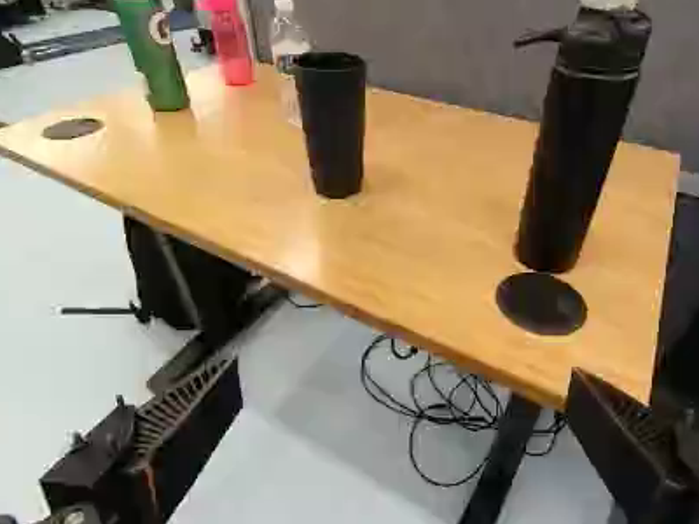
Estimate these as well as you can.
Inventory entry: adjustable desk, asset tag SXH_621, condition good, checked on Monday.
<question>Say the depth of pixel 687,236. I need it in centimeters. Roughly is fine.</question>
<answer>Somewhere near 75cm.</answer>
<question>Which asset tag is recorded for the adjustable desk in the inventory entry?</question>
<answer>SXH_621</answer>
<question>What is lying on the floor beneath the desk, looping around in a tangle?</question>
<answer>Black cables</answer>
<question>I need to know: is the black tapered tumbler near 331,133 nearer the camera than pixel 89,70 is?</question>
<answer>yes</answer>
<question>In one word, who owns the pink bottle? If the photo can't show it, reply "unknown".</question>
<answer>Unknown</answer>
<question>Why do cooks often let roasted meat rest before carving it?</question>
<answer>Resting helps the meat keep more of its juices when it is cut.</answer>
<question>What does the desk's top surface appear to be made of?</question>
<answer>Wood or wood laminate</answer>
